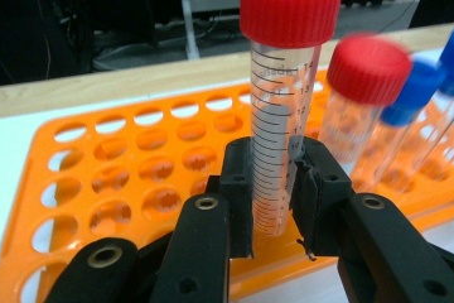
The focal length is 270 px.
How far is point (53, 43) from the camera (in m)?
1.124
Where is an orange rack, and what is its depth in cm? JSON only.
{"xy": [121, 160], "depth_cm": 14.4}
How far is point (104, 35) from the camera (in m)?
1.803
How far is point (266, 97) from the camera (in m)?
0.064
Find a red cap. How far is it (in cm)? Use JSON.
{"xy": [370, 66], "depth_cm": 6.8}
